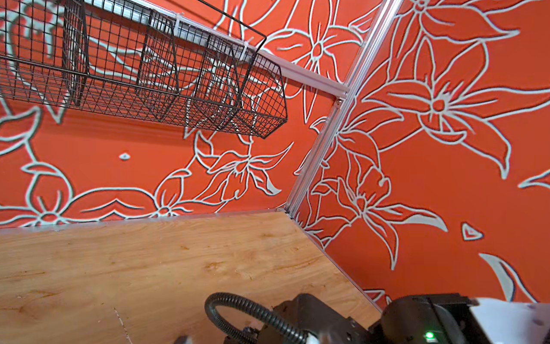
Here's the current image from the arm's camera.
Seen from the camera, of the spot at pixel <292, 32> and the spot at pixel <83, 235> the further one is the spot at pixel <292, 32>.
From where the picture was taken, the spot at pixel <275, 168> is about 88 cm away.
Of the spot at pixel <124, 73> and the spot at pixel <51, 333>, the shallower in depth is the spot at pixel <51, 333>.
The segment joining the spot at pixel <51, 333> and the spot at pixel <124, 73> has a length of 39 cm.
